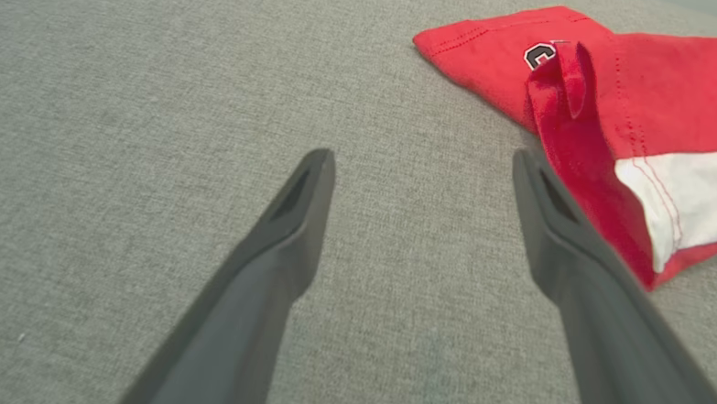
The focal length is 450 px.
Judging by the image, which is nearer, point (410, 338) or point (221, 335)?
point (221, 335)

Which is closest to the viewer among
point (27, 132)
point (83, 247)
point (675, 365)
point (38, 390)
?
point (675, 365)

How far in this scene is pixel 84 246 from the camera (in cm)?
16.4

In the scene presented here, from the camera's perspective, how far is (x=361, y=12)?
0.263m

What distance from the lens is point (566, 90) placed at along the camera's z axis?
181 mm

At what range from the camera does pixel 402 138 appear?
0.203 meters

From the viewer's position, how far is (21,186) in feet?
0.570

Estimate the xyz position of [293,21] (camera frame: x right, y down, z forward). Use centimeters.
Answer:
(-3.7, -10.3, 24.8)

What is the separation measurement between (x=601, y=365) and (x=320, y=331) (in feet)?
0.344

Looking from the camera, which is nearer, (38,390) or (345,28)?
(38,390)

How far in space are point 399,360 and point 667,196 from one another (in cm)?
11.3

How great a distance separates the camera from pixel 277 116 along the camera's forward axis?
0.666 ft

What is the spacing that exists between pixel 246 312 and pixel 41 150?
15.8 cm

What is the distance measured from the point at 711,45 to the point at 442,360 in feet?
0.636

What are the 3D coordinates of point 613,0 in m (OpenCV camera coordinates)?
(0.212, -0.166, 0.332)

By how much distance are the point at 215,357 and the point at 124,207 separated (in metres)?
0.126

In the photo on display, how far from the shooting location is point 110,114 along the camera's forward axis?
19.6cm

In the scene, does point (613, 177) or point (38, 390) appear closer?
point (38, 390)

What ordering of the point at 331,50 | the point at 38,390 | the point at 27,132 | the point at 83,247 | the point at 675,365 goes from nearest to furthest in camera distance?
1. the point at 675,365
2. the point at 38,390
3. the point at 83,247
4. the point at 27,132
5. the point at 331,50

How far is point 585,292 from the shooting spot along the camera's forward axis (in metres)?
0.069

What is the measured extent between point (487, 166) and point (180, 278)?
0.425 feet

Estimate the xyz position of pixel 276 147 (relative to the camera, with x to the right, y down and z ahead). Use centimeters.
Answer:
(-3.5, -2.3, 19.3)

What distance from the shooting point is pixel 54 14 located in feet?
0.770
